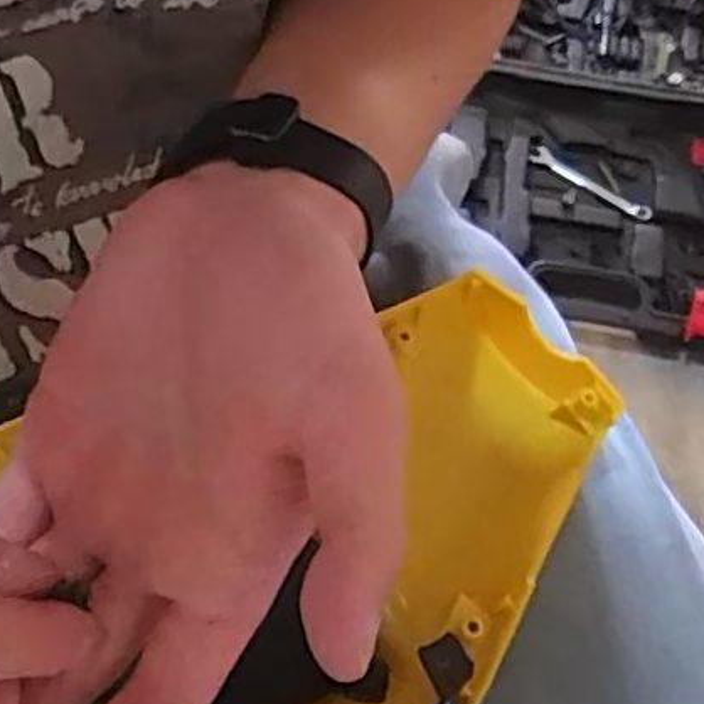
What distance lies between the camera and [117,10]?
30.8cm

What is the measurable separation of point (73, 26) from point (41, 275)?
0.093 meters

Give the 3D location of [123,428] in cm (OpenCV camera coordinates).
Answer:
(-5.8, 2.0, 24.2)

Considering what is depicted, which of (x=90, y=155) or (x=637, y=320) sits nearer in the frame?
(x=90, y=155)

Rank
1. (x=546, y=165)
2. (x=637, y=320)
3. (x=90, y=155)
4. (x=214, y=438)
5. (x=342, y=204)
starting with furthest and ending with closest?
(x=546, y=165) > (x=637, y=320) > (x=90, y=155) > (x=342, y=204) > (x=214, y=438)

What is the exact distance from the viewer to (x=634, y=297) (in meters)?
0.961

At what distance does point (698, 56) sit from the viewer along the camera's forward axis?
1121mm

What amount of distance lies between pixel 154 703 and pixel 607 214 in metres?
0.893

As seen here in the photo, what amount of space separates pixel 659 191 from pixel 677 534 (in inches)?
29.51

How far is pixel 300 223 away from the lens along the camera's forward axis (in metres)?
0.229

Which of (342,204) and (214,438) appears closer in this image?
(214,438)

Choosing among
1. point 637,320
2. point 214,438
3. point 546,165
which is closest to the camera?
point 214,438

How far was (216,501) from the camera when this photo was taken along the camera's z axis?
0.224 metres

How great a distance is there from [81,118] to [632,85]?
0.923m

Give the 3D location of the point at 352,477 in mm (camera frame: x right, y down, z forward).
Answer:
(0, 27, 201)

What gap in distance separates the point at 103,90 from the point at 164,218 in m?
0.103

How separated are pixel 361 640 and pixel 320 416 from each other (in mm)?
48

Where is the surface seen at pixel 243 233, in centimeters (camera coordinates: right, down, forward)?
(-2.6, -2.8, 22.8)

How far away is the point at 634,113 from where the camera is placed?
1106 mm

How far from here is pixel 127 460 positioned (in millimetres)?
240

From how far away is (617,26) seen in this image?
114.3 centimetres

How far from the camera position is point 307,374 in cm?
20.7

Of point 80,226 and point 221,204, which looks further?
point 80,226
